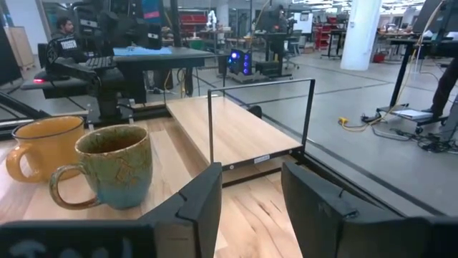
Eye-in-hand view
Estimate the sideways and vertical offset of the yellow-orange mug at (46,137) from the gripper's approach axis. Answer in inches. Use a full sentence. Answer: In gripper coordinates, pointing the fingers straight at the yellow-orange mug at (46,137) calls for a shift of 12.8 inches to the left and 3.7 inches down.
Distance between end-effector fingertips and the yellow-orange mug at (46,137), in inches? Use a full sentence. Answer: Right now, the yellow-orange mug at (46,137) is 16.9 inches from the gripper tips.
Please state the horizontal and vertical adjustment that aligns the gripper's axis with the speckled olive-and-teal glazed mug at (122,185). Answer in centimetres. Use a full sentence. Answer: The sideways and vertical offset from the gripper's axis to the speckled olive-and-teal glazed mug at (122,185) is 16.5 centimetres to the left and 13.5 centimetres down.
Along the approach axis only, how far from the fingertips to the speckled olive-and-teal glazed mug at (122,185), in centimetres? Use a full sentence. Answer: The remaining forward travel before the fingers are even with the speckled olive-and-teal glazed mug at (122,185) is 18.7 centimetres.
